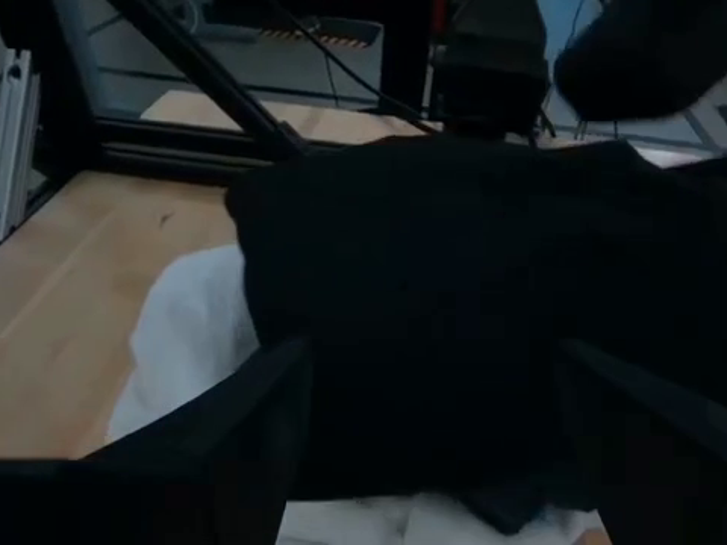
How far away from the viewer does the spot at pixel <514, 32> sit? Answer in m.

0.337 meters or so.

How far away from the viewer does the spot at pixel <683, 21> sit? Answer in m.

0.125 meters or so.

How far away from the viewer does the spot at pixel <90, 203> sit? Answer in m.

0.427 meters or so.

How far away from the viewer does the spot at pixel <455, 504> sit? Answer in m.

0.220 meters or so.

How far away from the viewer does the spot at pixel <564, 270> sit? Answer in m.

0.198 meters or so.

How far away from the viewer does the spot at pixel <617, 506> sit? Answer in m.

0.081 meters or so.

